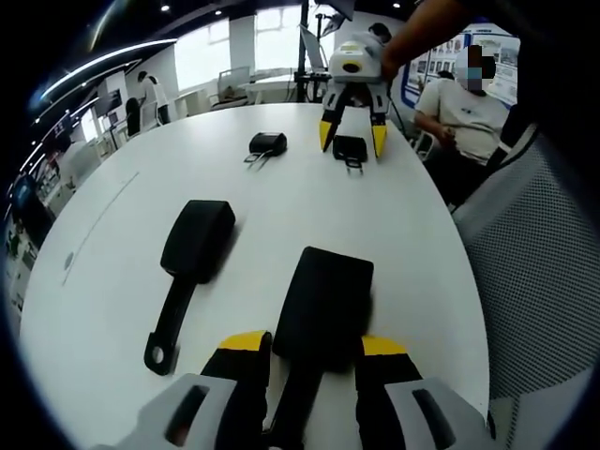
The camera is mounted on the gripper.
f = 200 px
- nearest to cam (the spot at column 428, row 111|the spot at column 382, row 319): The spot at column 382, row 319
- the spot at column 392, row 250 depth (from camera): 17.3 cm
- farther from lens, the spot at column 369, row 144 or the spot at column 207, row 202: The spot at column 369, row 144
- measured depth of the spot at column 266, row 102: 175.9 cm
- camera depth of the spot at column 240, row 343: 8.9 cm
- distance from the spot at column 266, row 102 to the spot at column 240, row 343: 234.0 cm
